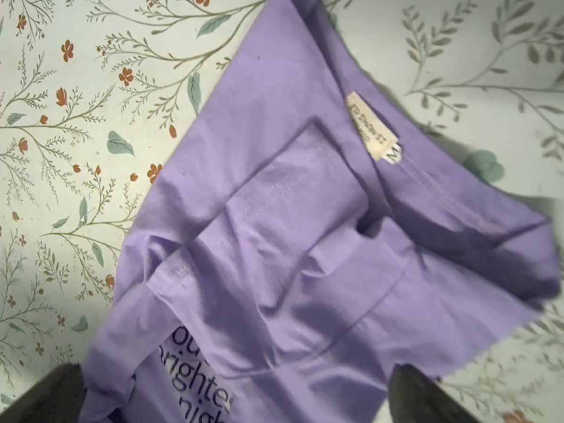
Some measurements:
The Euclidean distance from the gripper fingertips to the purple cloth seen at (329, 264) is 13.2 cm.
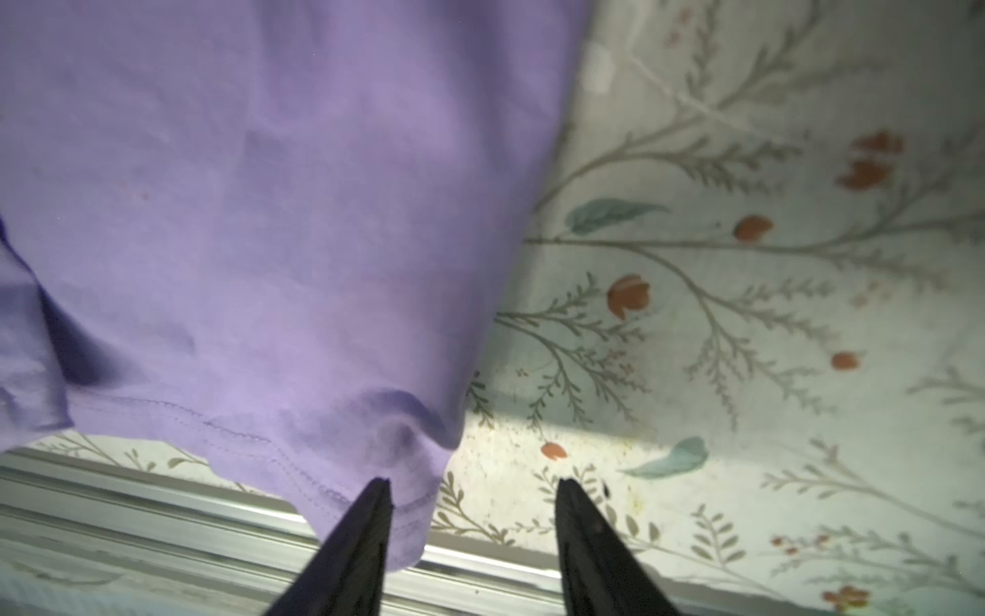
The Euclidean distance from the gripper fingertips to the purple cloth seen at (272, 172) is 9.2 cm.
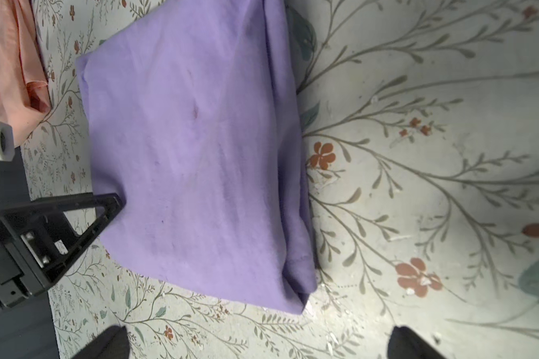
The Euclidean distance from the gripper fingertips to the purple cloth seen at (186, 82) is 15.3 cm.
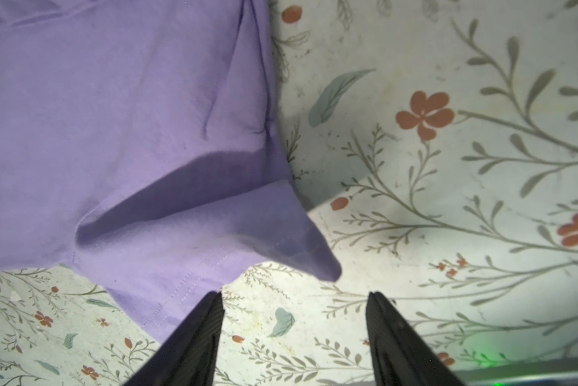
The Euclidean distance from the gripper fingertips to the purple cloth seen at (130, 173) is 10.8 cm.
